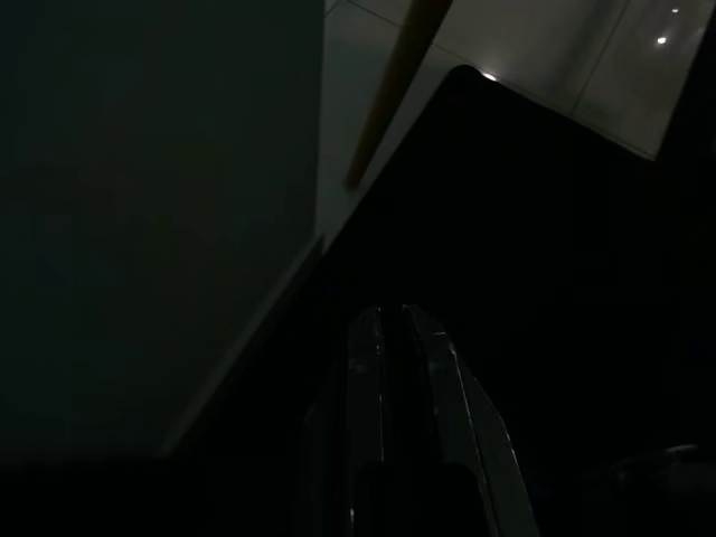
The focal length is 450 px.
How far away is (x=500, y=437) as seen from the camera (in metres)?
0.071

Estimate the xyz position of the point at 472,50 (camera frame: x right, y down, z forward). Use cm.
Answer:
(24.9, -48.8, 99.4)

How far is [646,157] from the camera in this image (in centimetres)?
94.2

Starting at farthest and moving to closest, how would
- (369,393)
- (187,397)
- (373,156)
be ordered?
(373,156) > (187,397) > (369,393)

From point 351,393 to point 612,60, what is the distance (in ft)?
4.024

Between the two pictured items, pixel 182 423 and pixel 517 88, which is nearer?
pixel 182 423

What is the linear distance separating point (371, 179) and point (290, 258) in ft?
0.854

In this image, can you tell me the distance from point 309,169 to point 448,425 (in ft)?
1.738

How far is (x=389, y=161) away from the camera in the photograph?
0.874 m

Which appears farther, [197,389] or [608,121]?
[608,121]

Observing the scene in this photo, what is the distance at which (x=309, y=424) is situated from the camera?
7.3cm

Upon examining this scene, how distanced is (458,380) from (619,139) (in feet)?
3.496

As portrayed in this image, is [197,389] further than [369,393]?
Yes

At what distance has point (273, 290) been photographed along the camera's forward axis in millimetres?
698

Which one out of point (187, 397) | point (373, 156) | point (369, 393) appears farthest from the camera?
point (373, 156)

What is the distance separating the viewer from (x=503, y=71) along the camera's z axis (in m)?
0.984

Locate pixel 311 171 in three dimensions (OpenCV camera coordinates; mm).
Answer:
(-64, -129, 587)

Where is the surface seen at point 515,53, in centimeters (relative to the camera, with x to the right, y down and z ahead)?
(34.6, -48.7, 100.1)

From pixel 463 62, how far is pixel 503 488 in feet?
3.467

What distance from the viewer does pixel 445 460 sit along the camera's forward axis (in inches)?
2.61

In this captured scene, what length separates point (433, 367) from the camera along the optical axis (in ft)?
0.265

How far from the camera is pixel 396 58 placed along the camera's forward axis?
0.646 metres

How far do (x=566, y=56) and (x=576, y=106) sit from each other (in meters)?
0.143
